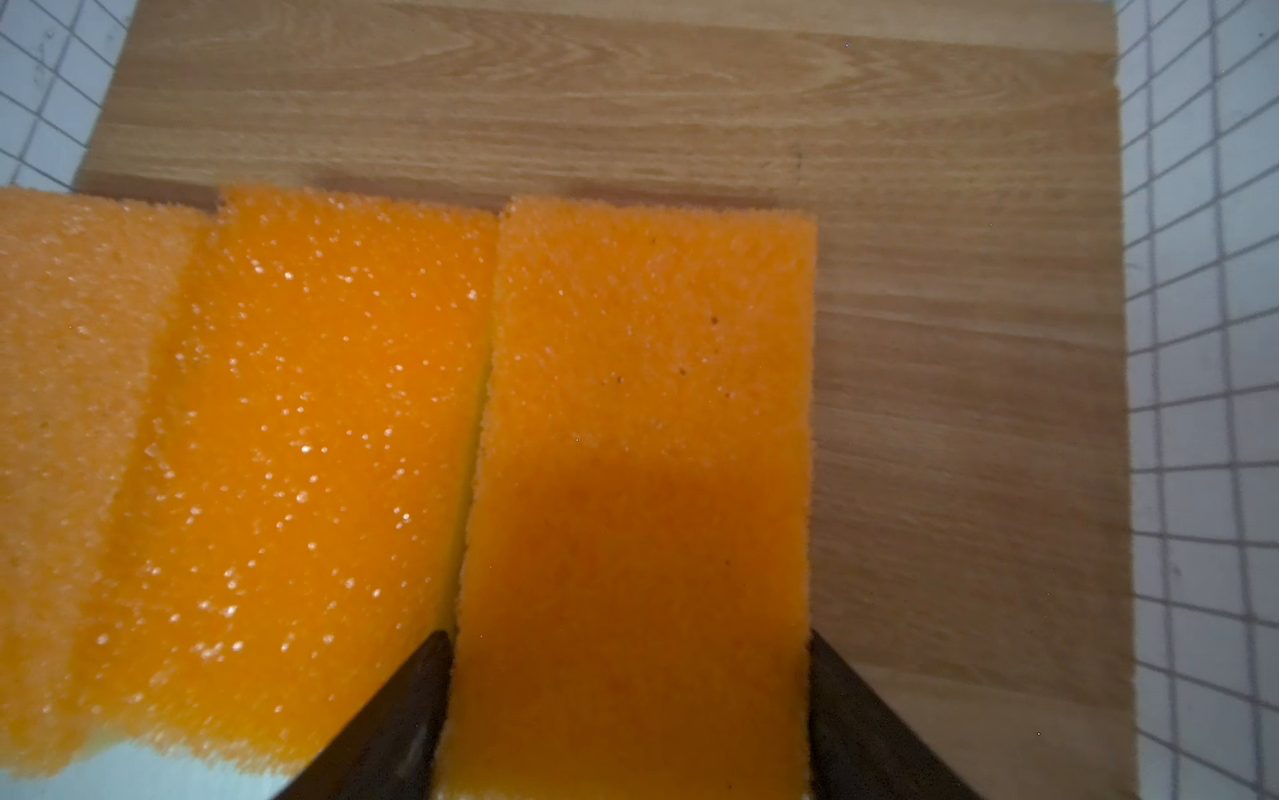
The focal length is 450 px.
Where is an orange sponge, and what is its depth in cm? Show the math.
Position in the image: (633, 665)
Edges: (474, 498), (807, 503)
Apparent span = sqrt((807 - 474)**2 + (503 - 498)**2) = 333 px
Physical span ~ 6.6 cm
Depth = focal length * physical span / apparent span = 450 * 6.6 / 333 = 8.9 cm
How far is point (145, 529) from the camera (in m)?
0.097
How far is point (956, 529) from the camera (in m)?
0.103
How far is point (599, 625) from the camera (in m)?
0.085
